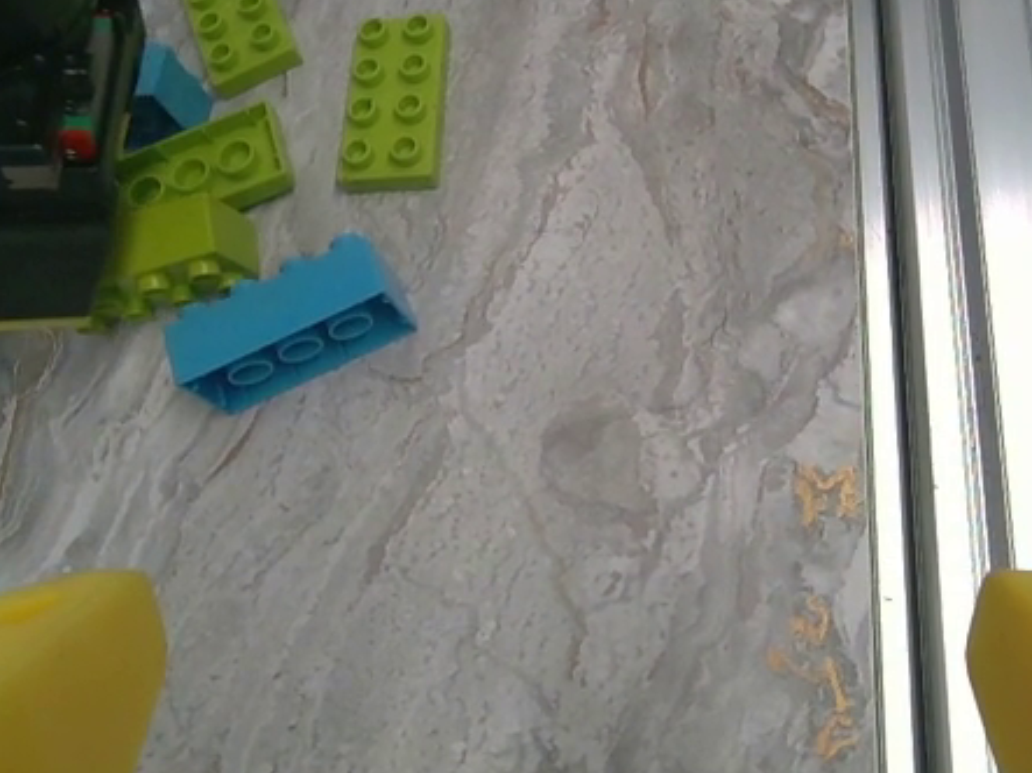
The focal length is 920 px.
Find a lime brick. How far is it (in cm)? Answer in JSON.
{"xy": [394, 94], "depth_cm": 30.3}
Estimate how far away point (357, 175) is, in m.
0.293
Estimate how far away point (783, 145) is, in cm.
28.3
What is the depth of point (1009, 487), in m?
0.234
